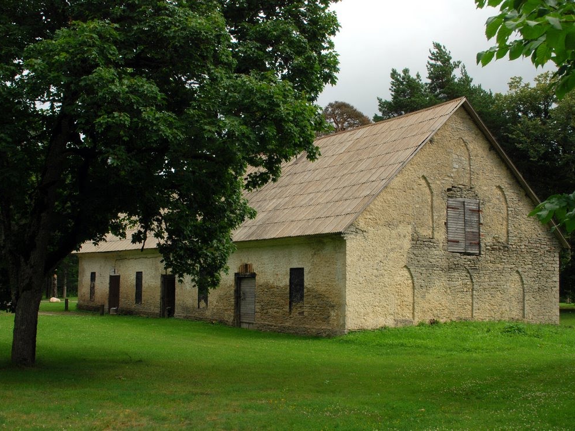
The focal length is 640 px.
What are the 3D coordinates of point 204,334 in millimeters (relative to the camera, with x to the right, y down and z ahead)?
(-2926, 4189, 22727)

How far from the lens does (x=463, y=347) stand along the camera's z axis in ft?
59.8

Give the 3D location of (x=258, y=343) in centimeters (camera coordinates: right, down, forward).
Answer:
(-90, 390, 1964)

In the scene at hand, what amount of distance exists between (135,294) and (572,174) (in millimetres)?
24864

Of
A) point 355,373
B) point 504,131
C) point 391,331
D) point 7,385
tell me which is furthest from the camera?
point 504,131

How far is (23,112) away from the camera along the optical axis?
12.2 metres

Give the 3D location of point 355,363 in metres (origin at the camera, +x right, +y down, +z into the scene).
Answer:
(1.61, 3.50, 15.22)

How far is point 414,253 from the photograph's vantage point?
22.2m

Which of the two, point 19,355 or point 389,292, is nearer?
point 19,355

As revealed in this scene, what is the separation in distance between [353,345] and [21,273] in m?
9.59

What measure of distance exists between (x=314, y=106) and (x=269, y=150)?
1607 mm

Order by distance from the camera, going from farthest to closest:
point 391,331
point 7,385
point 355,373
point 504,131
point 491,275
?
point 504,131, point 491,275, point 391,331, point 355,373, point 7,385

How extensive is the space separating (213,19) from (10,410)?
7455 millimetres

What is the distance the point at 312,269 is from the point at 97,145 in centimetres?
1088

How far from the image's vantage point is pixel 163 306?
2981cm

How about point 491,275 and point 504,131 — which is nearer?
point 491,275

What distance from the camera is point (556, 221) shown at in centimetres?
2788

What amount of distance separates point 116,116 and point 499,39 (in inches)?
317

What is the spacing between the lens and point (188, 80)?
509 inches

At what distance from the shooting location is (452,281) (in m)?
23.0

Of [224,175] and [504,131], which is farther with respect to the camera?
[504,131]

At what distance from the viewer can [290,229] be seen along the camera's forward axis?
886 inches

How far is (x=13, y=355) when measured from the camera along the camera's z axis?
43.9 ft
